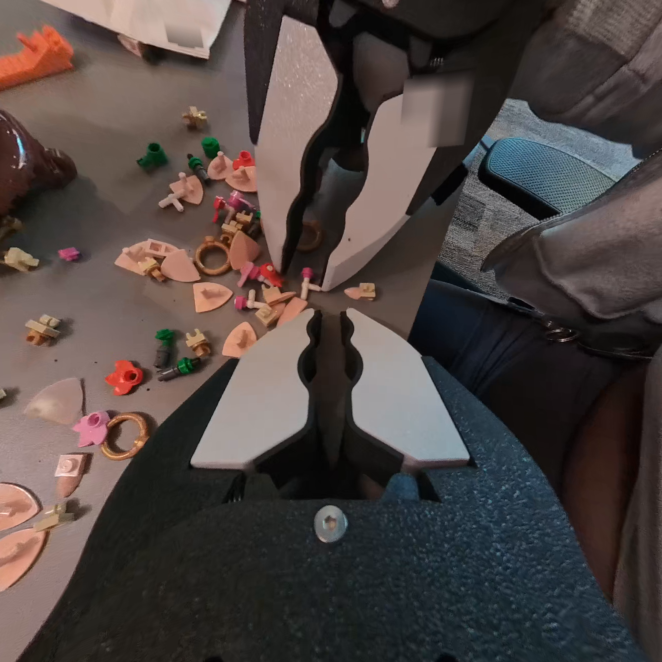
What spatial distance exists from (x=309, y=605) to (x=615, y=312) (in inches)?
12.71

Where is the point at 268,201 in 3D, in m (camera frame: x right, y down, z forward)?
(-0.028, -0.058, 0.124)

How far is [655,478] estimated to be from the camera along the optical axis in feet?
0.416

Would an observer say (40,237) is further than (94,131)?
No

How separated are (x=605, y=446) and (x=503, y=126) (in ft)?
5.150

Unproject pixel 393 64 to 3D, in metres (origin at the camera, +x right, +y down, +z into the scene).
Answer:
(0.024, -0.105, 0.109)

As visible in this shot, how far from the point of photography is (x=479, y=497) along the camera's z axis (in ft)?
0.186

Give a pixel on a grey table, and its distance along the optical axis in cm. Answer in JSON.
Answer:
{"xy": [107, 107], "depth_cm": 16.9}

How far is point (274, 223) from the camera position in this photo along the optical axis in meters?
0.127

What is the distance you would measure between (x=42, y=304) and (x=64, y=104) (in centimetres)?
12.9

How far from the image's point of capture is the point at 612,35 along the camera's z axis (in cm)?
13.3

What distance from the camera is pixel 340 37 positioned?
3.97 inches

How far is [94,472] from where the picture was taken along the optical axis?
115mm

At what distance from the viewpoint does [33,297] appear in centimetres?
13.2

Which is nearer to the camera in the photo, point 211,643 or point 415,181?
point 211,643

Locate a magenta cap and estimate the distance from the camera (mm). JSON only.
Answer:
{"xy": [307, 273], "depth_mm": 147}

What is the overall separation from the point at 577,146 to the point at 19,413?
1851mm

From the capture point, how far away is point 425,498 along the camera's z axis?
61 mm

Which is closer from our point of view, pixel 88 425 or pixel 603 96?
pixel 88 425
